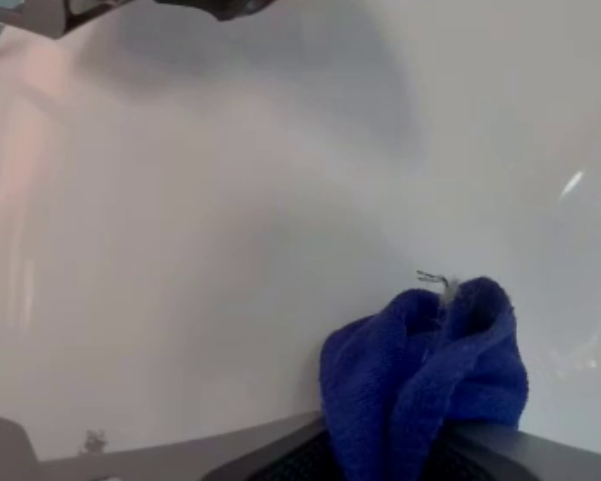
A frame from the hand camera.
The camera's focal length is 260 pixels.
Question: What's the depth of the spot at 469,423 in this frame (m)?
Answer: Approximately 0.060 metres.

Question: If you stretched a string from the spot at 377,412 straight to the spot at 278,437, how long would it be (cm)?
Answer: The distance is about 3.4 centimetres.

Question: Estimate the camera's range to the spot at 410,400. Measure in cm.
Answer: 6.7 centimetres, roughly.

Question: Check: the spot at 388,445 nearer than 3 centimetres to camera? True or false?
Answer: false

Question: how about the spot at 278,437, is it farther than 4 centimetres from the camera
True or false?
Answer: true

